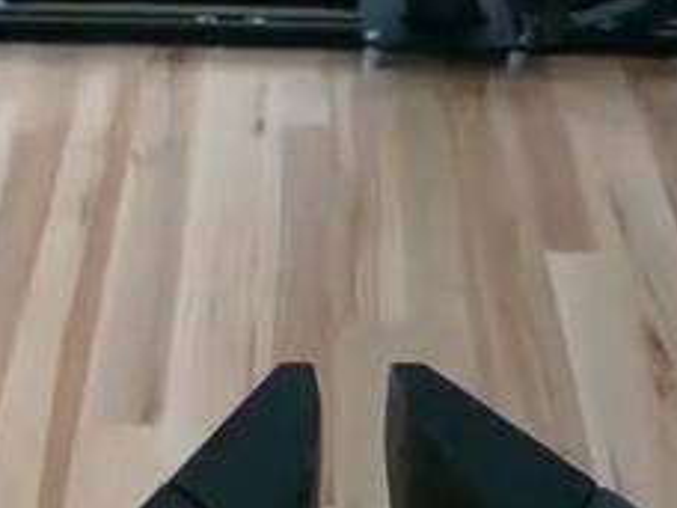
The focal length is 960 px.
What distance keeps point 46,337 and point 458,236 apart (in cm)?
25.6

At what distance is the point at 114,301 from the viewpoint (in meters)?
0.556

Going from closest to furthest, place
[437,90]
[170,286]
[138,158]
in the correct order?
1. [170,286]
2. [138,158]
3. [437,90]

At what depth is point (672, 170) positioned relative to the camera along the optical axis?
2.156 feet

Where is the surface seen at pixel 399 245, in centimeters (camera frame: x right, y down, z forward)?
(3.6, -0.5, 59.8)

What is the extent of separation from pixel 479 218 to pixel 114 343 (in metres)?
0.241

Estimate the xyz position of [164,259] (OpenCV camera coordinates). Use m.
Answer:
(-0.106, 0.004, 0.580)

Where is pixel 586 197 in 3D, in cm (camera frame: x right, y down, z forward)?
(16.0, -3.7, 63.5)

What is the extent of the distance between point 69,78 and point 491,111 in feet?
1.003

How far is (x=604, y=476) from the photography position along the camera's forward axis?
1.629 feet

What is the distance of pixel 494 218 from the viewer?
618 millimetres

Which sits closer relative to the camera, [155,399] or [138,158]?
[155,399]

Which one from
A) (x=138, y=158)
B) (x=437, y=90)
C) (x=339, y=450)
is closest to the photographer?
(x=339, y=450)

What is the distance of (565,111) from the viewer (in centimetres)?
69.5

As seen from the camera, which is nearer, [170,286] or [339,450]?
[339,450]

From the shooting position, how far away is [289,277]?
0.576 m

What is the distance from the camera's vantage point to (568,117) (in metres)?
0.689

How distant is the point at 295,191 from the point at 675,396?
0.259 meters

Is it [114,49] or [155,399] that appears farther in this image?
[114,49]

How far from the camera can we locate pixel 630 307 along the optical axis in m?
0.573

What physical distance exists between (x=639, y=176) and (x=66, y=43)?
1.402ft

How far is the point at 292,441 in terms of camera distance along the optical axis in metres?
0.084

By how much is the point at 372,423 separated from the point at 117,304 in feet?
0.538
